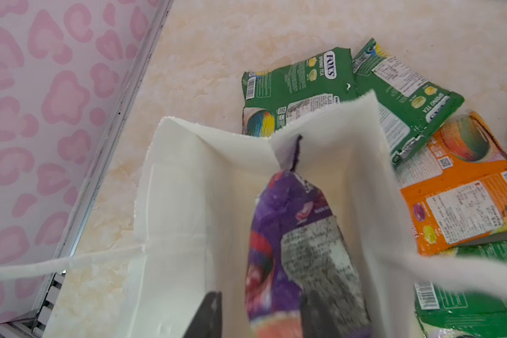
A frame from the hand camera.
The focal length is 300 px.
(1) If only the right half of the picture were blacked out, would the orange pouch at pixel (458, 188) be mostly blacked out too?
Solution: yes
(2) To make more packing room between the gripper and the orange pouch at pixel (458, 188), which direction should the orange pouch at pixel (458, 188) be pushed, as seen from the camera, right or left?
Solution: right
